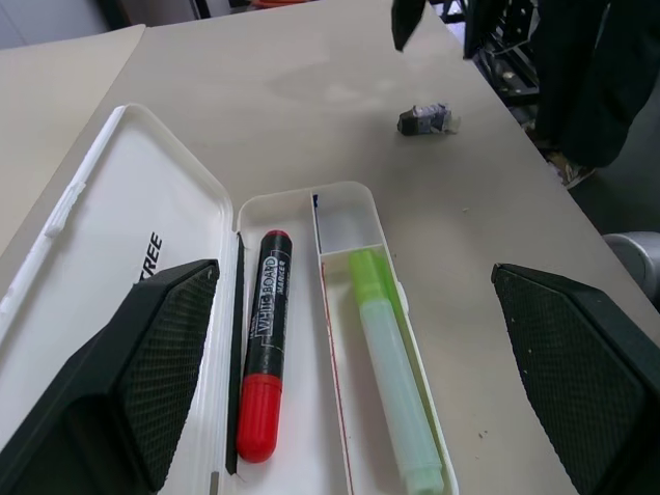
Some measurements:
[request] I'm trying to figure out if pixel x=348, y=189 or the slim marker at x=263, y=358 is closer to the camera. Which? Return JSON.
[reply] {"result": "slim marker at x=263, y=358"}
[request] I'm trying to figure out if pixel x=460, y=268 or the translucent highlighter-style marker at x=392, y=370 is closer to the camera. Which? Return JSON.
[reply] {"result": "translucent highlighter-style marker at x=392, y=370"}
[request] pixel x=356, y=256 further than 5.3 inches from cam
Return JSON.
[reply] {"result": true}
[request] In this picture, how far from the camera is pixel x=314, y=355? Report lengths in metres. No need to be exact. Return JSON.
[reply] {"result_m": 0.20}
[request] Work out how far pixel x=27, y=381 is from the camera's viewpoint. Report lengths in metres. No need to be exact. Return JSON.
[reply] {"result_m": 0.12}
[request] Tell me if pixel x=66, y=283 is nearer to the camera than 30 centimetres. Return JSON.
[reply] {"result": true}
